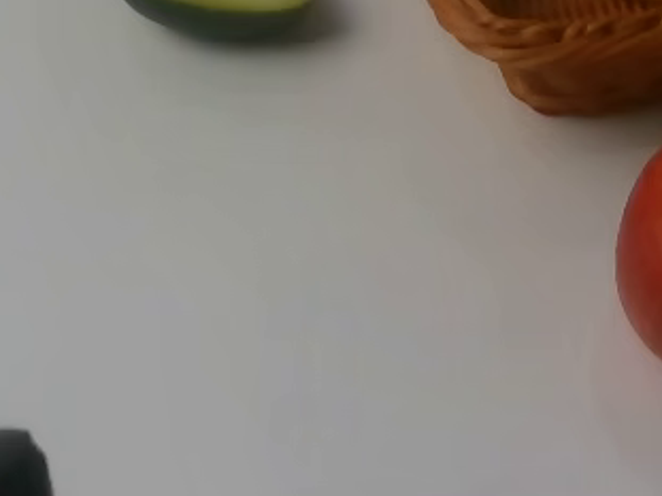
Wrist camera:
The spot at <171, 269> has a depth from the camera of 17.8in.
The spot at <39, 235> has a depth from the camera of 18.3in.
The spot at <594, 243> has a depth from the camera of 17.6in.
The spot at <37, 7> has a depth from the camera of 20.8in.
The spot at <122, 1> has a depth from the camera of 20.8in.
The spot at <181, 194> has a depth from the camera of 18.6in.
